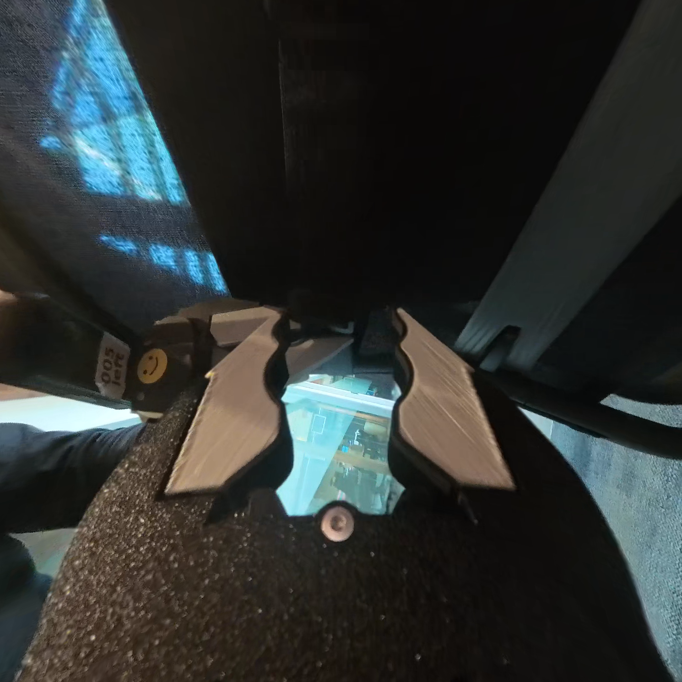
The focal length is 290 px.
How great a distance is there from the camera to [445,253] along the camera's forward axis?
0.245 meters

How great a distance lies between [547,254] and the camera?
22.3cm

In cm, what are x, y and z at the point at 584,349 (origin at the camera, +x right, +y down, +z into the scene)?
(23.5, 0.8, 27.7)

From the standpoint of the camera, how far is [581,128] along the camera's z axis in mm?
166

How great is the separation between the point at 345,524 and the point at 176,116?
22.9 cm

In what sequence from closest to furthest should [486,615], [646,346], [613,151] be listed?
[486,615] < [613,151] < [646,346]

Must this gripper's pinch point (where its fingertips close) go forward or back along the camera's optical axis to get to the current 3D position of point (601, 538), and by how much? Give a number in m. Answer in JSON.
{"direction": "back", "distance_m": 0.099}

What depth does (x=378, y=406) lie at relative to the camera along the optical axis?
4.777 metres

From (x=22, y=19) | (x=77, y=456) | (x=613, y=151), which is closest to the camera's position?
(x=22, y=19)

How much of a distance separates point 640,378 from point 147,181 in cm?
45.8

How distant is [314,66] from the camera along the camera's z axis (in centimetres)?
16.0

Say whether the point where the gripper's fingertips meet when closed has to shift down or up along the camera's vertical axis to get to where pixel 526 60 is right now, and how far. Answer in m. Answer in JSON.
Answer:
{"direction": "up", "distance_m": 0.136}

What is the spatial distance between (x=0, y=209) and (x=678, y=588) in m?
1.175

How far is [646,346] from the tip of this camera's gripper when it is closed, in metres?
0.291

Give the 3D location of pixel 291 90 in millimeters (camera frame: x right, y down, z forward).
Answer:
(-29, -146, 167)

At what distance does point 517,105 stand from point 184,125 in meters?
0.199

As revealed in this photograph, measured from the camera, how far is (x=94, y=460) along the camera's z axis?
32.0 centimetres

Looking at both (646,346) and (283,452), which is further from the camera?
(646,346)

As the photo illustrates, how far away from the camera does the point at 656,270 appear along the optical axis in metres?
0.208

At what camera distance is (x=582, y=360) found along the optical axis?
0.287 meters

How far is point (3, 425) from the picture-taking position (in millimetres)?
332

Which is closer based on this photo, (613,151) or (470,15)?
(470,15)

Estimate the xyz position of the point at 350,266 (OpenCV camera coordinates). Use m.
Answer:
(0.009, -0.069, 0.265)

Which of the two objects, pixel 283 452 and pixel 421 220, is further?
pixel 421 220

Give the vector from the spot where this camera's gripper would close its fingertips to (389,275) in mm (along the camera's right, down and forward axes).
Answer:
(46, -47, 115)

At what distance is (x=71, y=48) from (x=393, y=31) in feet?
0.538
